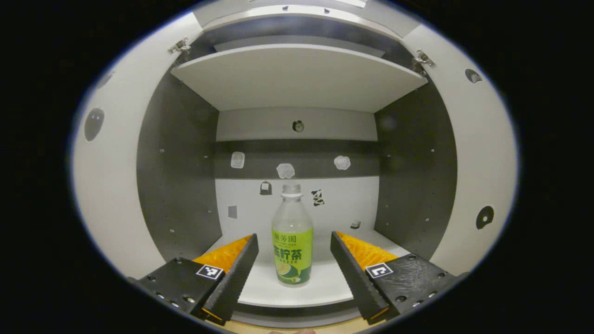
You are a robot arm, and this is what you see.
How much distance separates the camera from the spot at pixel (404, 98), in m?
Answer: 0.248
Estimate depth: the spot at pixel (212, 180). (in m)
Answer: 0.350
Depth estimate for the spot at pixel (199, 217), please. (in m)
Answer: 0.270
Distance, the spot at pixel (211, 142) to the spot at pixel (190, 234), in m?
Answer: 0.265
